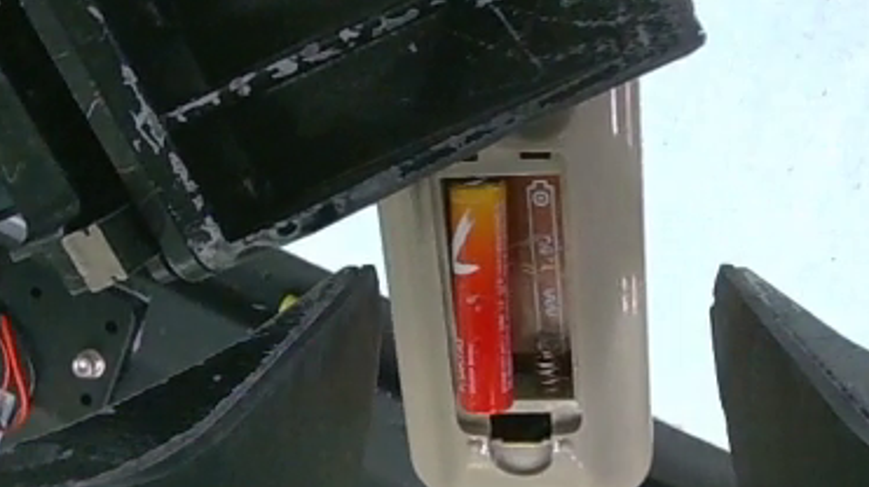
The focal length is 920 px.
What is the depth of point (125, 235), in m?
0.134
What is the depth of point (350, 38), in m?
0.139
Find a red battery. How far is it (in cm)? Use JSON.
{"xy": [476, 202], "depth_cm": 16.1}
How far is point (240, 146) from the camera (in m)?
0.147
